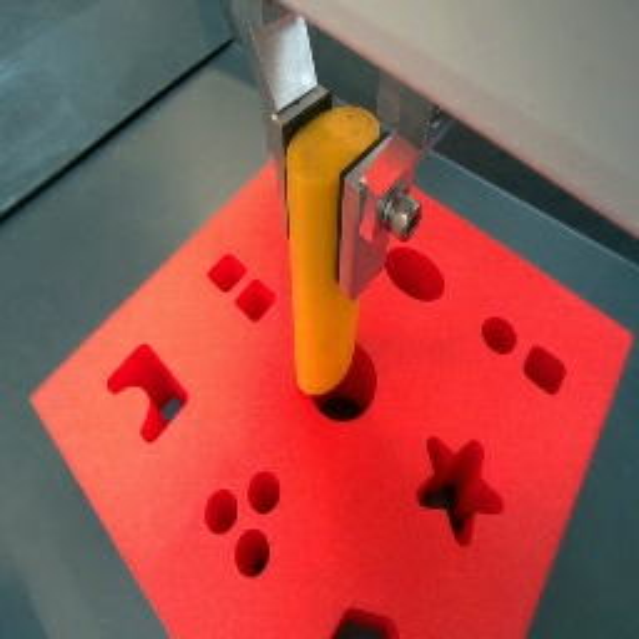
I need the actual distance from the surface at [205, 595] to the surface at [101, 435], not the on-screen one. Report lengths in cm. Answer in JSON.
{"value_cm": 8.1}
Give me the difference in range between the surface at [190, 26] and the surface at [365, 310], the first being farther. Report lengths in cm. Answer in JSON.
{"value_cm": 20.4}
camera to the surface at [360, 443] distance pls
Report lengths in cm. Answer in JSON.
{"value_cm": 18.6}
